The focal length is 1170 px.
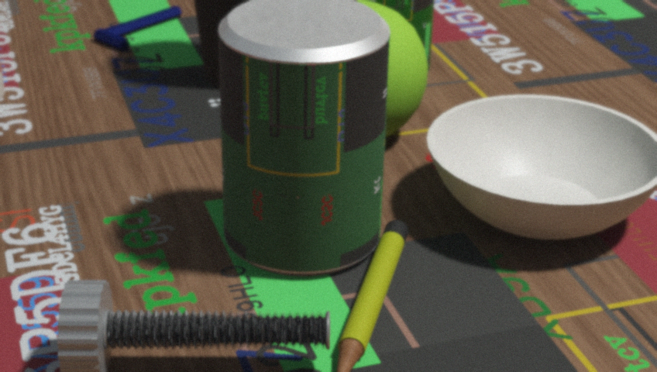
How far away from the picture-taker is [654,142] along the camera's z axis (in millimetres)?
574

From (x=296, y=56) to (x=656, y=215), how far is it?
218 mm

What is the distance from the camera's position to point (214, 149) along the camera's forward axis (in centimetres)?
63.7

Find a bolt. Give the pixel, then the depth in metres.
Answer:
(109, 329), 0.453 metres

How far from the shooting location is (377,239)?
545mm

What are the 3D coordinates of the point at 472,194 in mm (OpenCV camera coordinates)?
(66, 4, 535)

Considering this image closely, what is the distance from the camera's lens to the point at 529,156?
613 mm

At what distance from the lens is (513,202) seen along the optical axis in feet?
1.714

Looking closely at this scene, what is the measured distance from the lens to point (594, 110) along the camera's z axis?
23.86 inches

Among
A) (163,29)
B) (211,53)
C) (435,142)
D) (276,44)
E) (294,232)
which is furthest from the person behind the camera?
(163,29)

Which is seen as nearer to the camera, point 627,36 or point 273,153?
point 273,153

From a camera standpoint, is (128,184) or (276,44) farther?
(128,184)

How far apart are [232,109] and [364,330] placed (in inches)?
4.33

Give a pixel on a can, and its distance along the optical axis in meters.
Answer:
(303, 132), 0.490 meters

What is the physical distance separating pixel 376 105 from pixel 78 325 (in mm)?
156

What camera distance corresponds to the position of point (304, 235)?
51.4 cm

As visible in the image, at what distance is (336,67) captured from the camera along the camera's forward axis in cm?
47.8

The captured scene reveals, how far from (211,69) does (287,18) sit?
0.205 meters

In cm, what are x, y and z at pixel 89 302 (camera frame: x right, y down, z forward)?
(-9.1, 4.4, 44.5)
